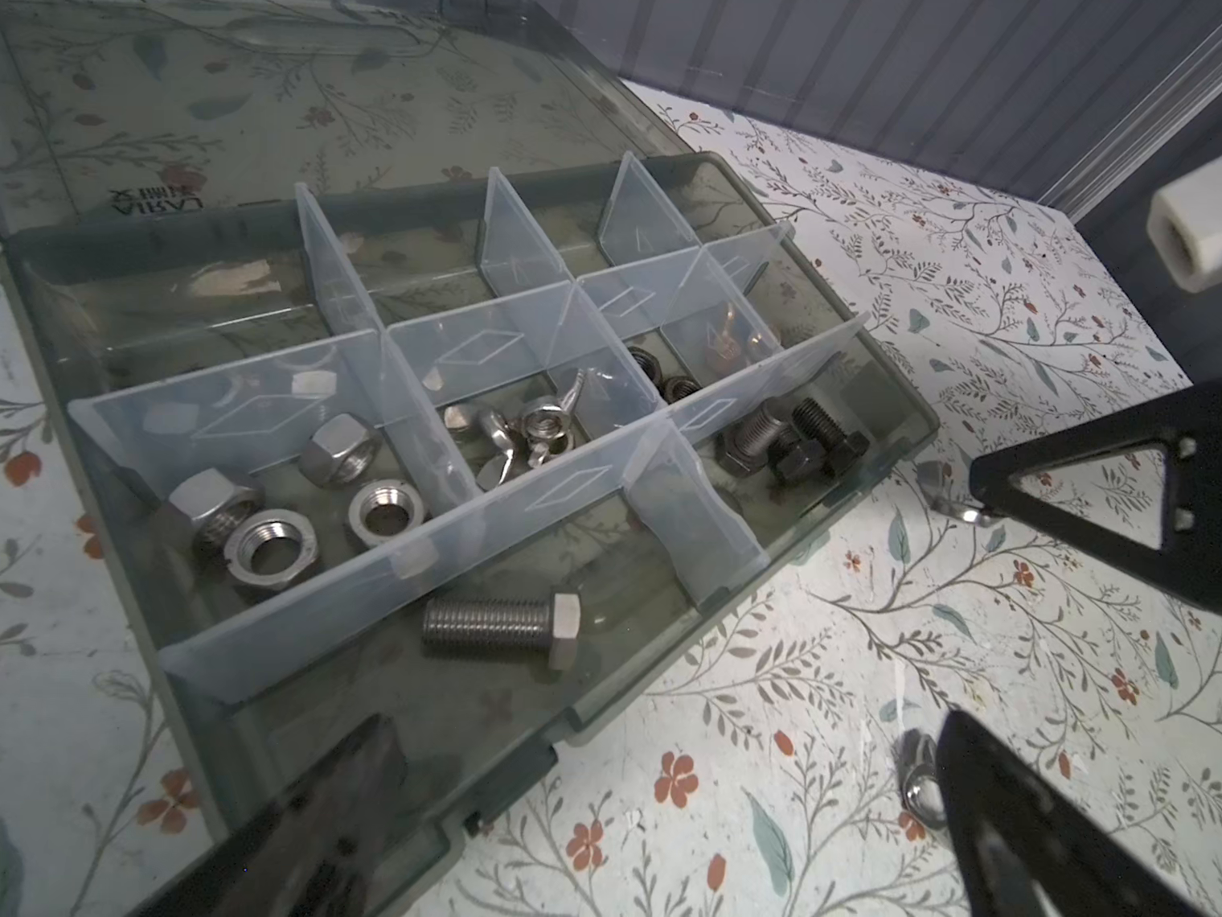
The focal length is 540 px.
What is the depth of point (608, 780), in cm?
18.4
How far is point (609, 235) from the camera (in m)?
0.30
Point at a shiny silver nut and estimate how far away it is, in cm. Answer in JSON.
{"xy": [342, 446], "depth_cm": 17.7}
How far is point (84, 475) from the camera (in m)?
0.13
